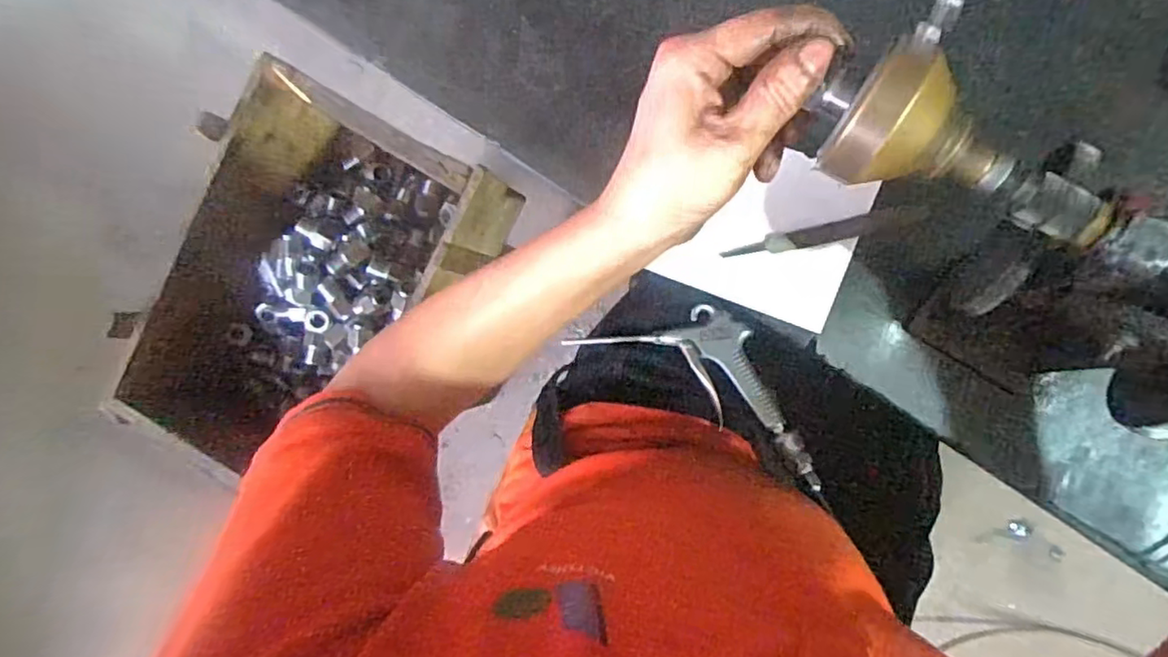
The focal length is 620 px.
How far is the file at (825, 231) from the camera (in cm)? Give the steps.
Edge pixels: (720, 256), (927, 210)
Actual size ≈ 14.1 cm
Apparent size = √((927 - 720)² + (256 - 210)²) = 212 px
Distance from the camera = focal length · actual size / apparent size = 620 · 14.1 / 212 = 41.2 cm
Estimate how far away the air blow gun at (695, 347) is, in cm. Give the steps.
Edge pixels: (563, 341), (820, 492)
Actual size ≈ 26.1 cm
Apparent size = √((820 - 563)² + (492 - 341)²) = 298 px
Distance from the camera = focal length · actual size / apparent size = 620 · 26.1 / 298 = 54.3 cm
